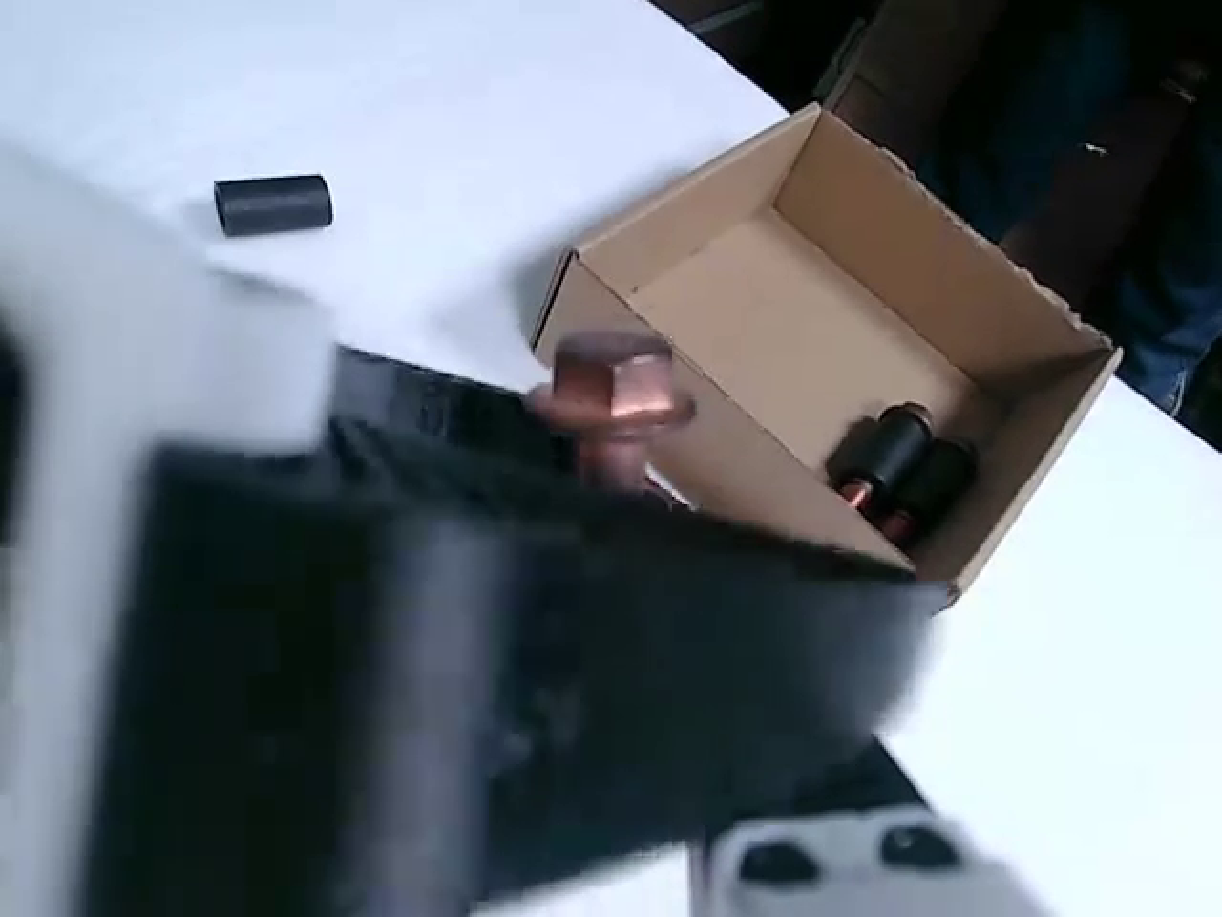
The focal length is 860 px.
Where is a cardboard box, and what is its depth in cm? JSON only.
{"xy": [816, 291], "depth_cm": 36.8}
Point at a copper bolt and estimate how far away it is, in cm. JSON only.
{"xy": [613, 396], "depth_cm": 12.1}
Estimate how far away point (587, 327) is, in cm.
27.6
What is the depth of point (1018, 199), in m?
0.929
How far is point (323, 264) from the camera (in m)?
0.293
